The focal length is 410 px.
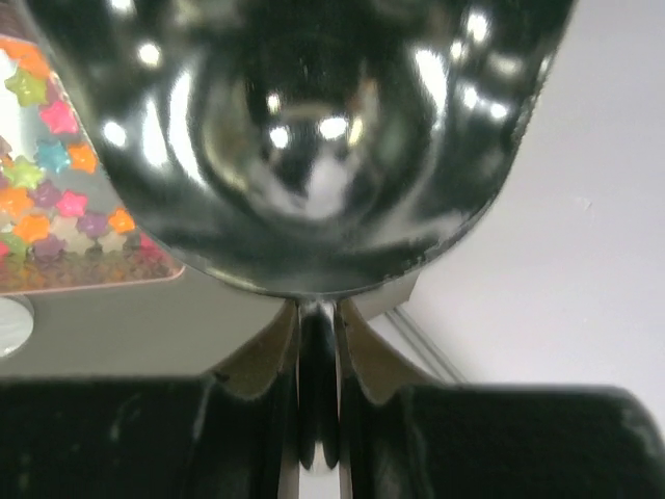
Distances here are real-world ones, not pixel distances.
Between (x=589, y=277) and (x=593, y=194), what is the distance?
0.104m

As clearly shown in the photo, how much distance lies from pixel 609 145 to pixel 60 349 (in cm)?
61.1

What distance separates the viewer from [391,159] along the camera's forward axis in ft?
0.273

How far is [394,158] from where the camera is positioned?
0.083m

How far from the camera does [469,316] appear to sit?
2.297 ft

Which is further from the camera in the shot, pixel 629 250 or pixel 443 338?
pixel 443 338

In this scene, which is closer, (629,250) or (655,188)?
(655,188)

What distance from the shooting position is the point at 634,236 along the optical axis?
1.455 feet

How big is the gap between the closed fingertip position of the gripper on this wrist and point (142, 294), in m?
0.326

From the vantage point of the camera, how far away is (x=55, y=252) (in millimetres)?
314

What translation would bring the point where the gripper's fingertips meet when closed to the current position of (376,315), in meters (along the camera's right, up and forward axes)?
(0.090, -0.101, 0.644)

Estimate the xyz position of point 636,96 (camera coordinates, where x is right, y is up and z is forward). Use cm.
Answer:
(30.6, 15.8, 40.5)

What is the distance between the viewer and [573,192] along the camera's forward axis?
487 mm

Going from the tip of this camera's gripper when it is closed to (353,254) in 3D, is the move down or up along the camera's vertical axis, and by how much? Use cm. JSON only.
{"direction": "up", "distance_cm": 2.0}

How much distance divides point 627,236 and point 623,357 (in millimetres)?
154

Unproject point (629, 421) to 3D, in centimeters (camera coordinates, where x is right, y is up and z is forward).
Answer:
(2.4, -1.4, 3.3)

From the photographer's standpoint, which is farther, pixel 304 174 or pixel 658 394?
pixel 658 394

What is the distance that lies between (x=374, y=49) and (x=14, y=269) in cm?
32.5

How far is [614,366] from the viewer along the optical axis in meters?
0.505

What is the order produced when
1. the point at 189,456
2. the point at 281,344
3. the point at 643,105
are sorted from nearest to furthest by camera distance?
the point at 189,456 < the point at 281,344 < the point at 643,105

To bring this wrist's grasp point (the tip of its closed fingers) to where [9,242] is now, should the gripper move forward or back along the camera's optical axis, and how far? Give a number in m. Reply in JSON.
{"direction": "forward", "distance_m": 0.141}

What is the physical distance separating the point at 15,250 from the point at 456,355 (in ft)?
2.249

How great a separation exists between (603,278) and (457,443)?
0.554 metres

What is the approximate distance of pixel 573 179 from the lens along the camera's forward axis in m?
0.482

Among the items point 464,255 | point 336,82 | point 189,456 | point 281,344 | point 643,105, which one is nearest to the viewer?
point 189,456

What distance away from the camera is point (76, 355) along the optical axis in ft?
1.364

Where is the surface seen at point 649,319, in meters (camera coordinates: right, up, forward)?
(0.359, -0.075, 0.455)
